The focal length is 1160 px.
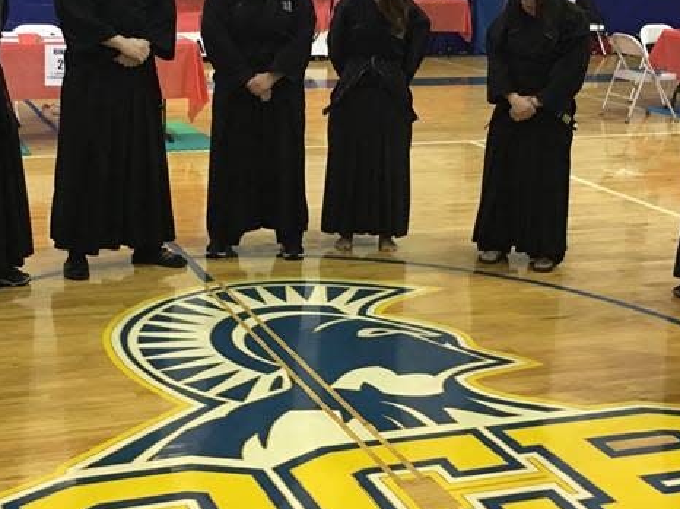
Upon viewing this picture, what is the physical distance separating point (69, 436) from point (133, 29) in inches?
79.9

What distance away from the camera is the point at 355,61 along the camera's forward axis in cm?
543

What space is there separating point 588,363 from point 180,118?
5.54 meters

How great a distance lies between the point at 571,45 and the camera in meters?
5.26

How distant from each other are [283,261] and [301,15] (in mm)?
1166

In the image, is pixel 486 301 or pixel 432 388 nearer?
pixel 432 388

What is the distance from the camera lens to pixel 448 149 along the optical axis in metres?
8.52

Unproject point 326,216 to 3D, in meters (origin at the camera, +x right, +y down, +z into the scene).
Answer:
(-0.07, -0.19, 5.67)

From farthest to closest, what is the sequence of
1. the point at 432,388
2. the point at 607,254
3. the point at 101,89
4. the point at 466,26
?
the point at 466,26, the point at 607,254, the point at 101,89, the point at 432,388

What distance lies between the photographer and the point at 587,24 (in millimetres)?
5284

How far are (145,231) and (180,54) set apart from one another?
9.70ft

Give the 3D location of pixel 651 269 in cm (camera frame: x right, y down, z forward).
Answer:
(151, 7, 571)

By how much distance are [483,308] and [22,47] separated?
4.13 metres

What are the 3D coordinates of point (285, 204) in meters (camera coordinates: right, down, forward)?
(-0.26, -0.23, 5.44)

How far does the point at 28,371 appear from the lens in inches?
161

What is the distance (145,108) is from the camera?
16.4 ft

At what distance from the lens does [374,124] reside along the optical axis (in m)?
5.45

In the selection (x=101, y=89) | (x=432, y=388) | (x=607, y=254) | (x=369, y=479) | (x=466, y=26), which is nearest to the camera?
(x=369, y=479)

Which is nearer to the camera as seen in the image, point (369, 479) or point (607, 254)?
point (369, 479)

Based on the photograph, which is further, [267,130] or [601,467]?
[267,130]

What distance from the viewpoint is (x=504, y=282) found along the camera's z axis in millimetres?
5388

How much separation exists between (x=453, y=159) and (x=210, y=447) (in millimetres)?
4932

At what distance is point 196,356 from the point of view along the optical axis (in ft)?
14.1
